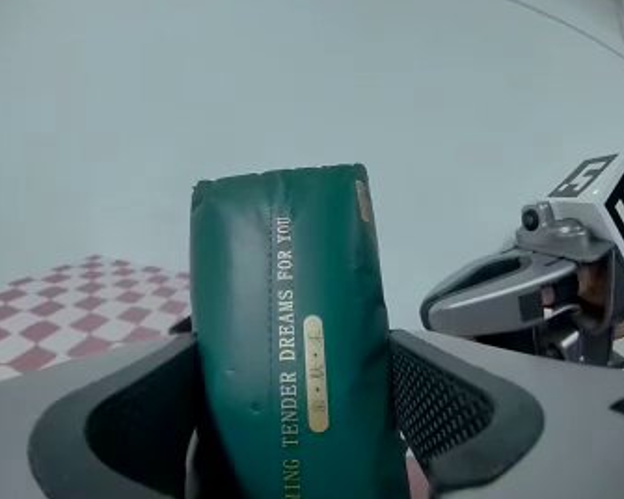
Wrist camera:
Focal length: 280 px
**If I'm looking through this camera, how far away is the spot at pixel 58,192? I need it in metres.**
approximately 0.924 metres

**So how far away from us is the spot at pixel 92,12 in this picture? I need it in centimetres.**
approximately 75.5 centimetres

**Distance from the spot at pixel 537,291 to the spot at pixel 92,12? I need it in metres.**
approximately 1.661 metres

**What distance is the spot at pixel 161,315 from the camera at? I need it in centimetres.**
approximately 67.7 centimetres

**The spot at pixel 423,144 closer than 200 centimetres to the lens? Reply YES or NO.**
YES

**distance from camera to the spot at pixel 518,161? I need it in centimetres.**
approximately 101.3 centimetres

